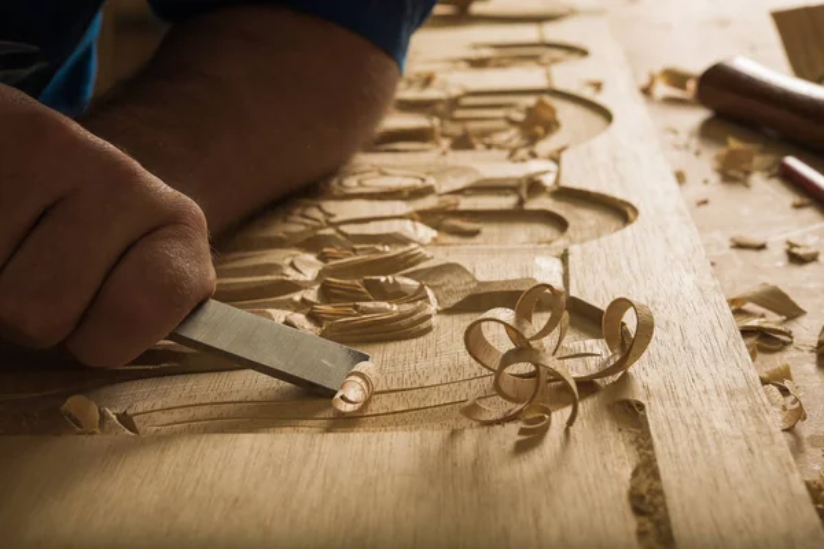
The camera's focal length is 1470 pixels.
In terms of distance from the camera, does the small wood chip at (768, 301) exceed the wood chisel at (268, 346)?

yes

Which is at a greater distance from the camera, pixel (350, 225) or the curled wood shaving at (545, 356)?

pixel (350, 225)

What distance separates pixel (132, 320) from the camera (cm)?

around 57.5 cm

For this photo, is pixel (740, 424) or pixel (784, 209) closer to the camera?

pixel (740, 424)

